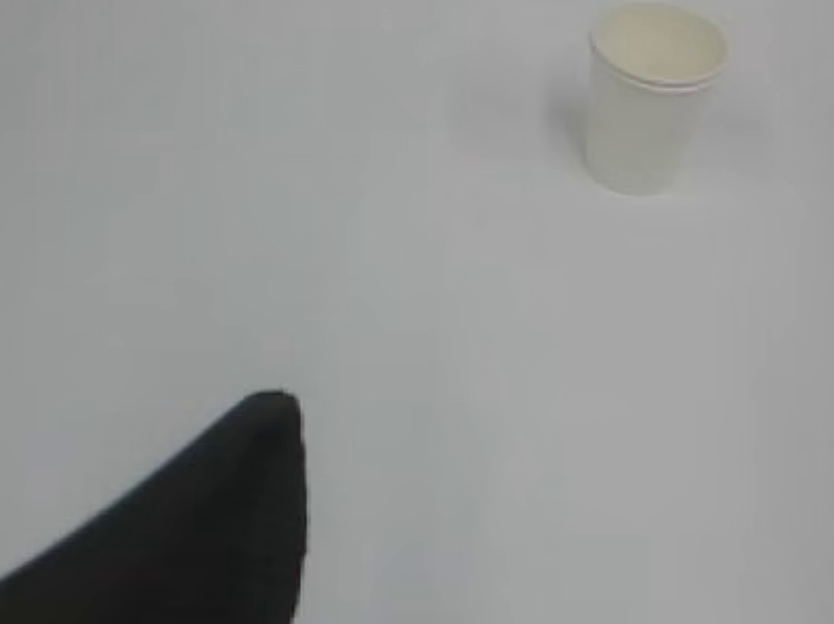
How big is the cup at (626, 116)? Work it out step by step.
Actual size ≈ 10.2 cm
Edges: (598, 181), (675, 8)
Size in the image = sqrt((675 - 598)^2 + (181 - 8)^2) = 189 px
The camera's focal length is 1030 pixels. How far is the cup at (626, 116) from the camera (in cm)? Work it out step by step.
Distance from the camera = focal length * actual size / size in the image = 1030 * 10.2 / 189 = 55.6 cm
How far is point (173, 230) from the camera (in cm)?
50.5
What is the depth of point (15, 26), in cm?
60.4
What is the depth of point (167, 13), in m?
0.630
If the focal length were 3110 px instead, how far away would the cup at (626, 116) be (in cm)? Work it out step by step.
Distance from the camera = focal length * actual size / size in the image = 3110 * 10.2 / 189 = 167.8 cm
